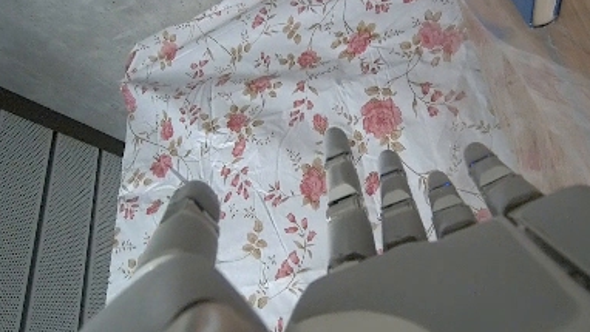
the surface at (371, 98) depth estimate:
27.1 in
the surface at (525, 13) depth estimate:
10.6 in
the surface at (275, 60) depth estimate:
34.1 in
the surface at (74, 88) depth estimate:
58.9 in
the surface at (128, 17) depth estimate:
47.1 in
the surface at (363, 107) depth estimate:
27.2 in
